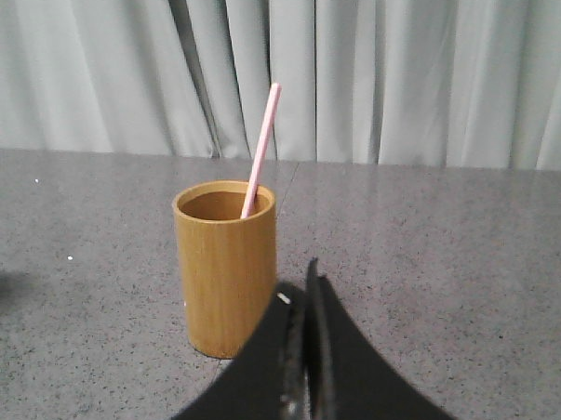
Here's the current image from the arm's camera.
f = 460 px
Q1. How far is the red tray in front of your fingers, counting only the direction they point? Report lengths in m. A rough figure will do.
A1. not visible

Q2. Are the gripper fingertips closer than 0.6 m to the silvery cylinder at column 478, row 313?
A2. not in this picture

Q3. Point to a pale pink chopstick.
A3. column 261, row 150

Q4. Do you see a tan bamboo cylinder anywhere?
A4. yes

